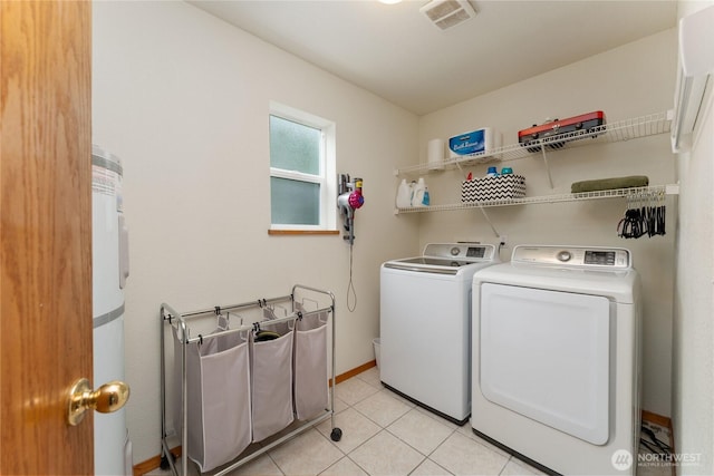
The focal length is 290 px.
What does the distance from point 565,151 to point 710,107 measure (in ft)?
5.56

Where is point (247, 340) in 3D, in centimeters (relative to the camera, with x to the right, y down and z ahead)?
(-56, 52, 149)

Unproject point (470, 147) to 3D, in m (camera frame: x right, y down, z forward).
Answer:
(0.94, -0.75, 2.42)

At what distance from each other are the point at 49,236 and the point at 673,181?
9.26ft

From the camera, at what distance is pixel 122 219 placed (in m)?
1.02

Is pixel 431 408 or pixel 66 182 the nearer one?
pixel 66 182

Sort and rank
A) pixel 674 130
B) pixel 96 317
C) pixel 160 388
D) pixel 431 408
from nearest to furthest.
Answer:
pixel 96 317
pixel 674 130
pixel 160 388
pixel 431 408

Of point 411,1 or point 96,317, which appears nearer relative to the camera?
point 96,317

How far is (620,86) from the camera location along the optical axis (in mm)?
1995

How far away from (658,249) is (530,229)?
74 cm

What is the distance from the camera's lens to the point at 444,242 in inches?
113

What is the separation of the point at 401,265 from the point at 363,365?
3.44 feet

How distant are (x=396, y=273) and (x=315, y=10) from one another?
176 centimetres

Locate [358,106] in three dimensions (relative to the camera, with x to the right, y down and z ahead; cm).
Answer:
(1, -116, 257)

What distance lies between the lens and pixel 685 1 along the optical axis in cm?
117

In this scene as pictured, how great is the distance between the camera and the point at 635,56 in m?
1.93

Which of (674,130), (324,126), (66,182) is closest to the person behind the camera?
(66,182)

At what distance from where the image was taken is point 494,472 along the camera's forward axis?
1544mm

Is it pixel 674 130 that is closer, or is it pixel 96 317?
pixel 96 317

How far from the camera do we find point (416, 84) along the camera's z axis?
2516 millimetres

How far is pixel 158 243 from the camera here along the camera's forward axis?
5.06 ft

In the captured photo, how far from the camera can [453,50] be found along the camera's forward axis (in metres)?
2.06

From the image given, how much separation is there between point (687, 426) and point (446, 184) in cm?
225
